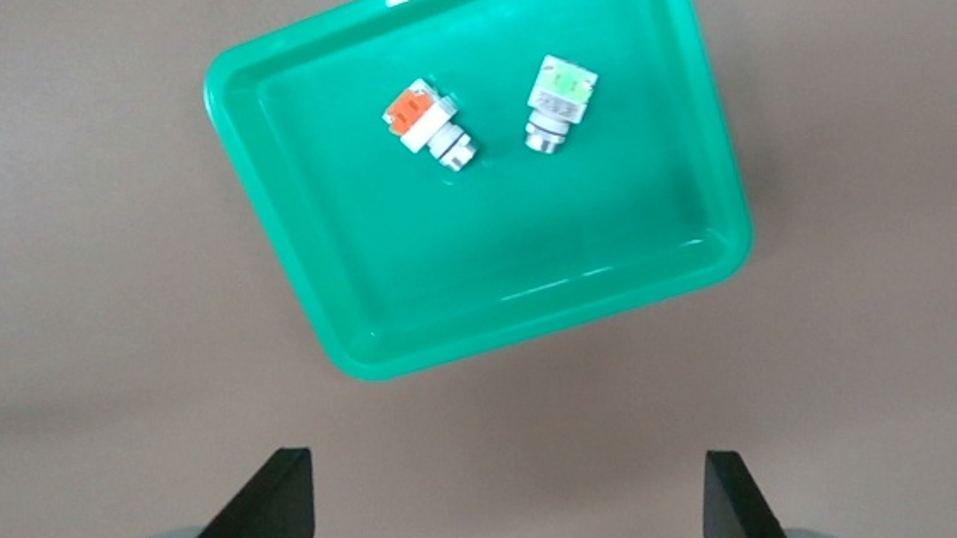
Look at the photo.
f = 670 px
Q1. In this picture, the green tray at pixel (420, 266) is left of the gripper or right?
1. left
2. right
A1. 1. left

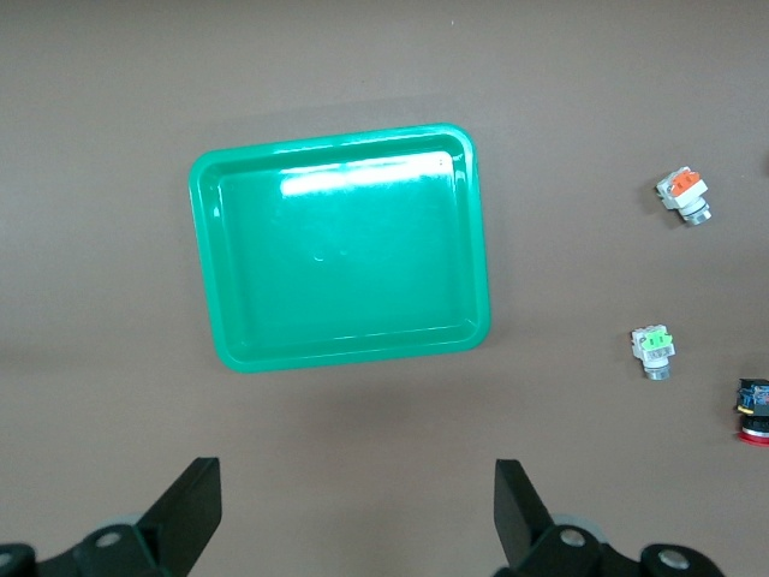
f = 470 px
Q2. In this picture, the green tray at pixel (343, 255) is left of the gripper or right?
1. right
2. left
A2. 2. left

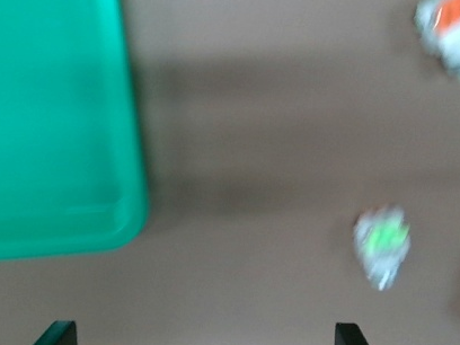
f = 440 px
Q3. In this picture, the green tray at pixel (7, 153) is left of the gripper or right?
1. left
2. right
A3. 1. left

